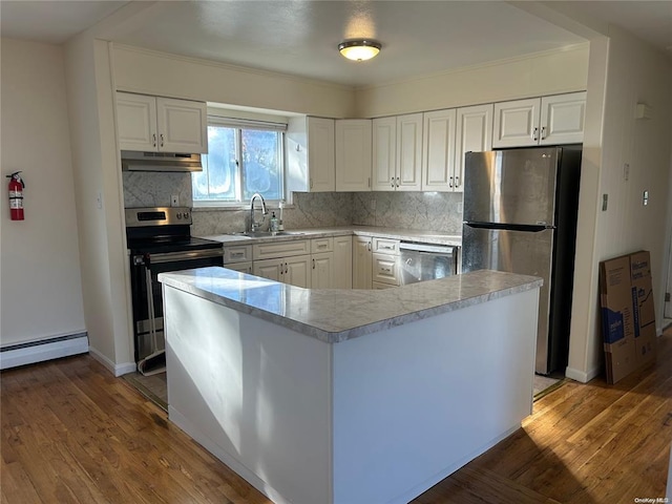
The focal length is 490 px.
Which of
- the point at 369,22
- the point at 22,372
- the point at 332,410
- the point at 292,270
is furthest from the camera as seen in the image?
the point at 292,270

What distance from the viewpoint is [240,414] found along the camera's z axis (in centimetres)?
216

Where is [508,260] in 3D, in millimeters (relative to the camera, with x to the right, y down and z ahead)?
(1232, 64, 3494)

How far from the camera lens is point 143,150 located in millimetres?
3588

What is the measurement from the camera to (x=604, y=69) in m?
3.08

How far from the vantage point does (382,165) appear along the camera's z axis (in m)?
4.84

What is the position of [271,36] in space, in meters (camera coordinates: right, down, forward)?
(-0.42, -1.41, 3.20)

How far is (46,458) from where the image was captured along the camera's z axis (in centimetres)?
244

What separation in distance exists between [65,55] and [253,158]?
1787mm

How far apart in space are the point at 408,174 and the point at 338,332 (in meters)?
3.25

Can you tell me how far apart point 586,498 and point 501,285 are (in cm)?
97

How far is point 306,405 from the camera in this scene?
178cm

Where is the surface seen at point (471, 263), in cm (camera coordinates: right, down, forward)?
(103, 8, 369)

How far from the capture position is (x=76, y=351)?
3.90 meters

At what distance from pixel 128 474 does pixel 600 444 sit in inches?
92.7

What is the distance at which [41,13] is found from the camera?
9.43 ft

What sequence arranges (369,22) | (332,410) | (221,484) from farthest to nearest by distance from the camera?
1. (369,22)
2. (221,484)
3. (332,410)

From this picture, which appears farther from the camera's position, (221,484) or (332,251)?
(332,251)

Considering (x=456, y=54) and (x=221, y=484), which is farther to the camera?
(x=456, y=54)

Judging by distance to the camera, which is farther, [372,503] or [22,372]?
[22,372]

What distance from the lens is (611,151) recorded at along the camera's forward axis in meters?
3.23

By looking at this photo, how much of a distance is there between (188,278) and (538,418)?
6.87ft

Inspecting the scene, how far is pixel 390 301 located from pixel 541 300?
186 cm
